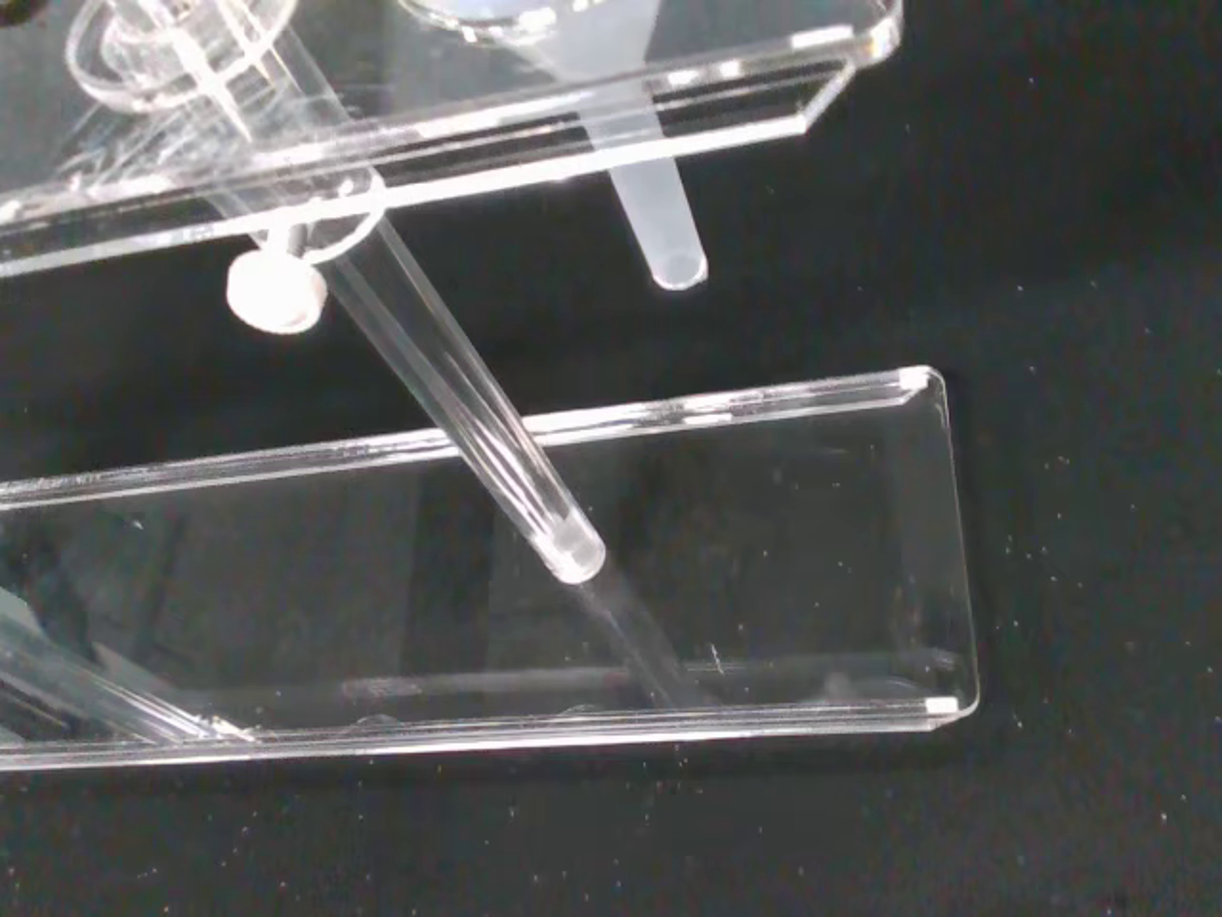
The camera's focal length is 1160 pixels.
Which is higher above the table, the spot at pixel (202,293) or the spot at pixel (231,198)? spot at pixel (231,198)
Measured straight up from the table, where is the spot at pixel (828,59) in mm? 185
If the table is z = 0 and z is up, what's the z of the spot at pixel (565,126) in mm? 182
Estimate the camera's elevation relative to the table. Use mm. 271
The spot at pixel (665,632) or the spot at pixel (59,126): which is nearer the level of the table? spot at pixel (665,632)
